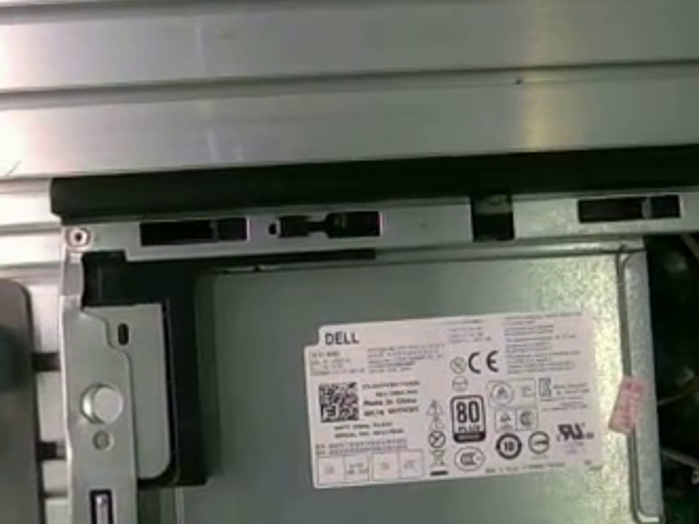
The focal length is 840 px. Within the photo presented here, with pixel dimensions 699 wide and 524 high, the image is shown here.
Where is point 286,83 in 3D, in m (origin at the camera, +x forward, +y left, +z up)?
(0.385, 0.029, 0.081)

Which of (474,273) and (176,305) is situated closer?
(176,305)

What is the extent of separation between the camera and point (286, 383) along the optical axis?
0.715ft

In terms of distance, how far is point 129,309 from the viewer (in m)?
0.202

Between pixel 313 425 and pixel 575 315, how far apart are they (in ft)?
0.247

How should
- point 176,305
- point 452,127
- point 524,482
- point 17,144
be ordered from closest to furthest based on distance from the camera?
point 176,305
point 524,482
point 17,144
point 452,127

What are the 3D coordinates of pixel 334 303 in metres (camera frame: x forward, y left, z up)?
(0.221, 0.004, -0.011)

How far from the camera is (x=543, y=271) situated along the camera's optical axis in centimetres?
23.0

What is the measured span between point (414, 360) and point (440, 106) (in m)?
0.198

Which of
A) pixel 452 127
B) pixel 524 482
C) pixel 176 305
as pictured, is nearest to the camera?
pixel 176 305

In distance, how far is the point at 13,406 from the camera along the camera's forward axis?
1.155ft

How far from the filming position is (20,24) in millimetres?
370

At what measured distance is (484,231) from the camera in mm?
220

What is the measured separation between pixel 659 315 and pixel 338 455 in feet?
0.726

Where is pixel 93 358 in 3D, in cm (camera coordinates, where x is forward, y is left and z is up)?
(19.9, 6.2, -2.4)

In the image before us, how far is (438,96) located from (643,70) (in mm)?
96

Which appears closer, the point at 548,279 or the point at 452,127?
the point at 548,279

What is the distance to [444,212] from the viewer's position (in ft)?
0.715

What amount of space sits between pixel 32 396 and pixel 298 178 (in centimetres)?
20.7

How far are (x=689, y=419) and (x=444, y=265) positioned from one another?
0.211m

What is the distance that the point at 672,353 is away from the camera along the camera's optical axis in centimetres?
38.8

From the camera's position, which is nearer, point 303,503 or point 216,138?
point 303,503

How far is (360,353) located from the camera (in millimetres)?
221
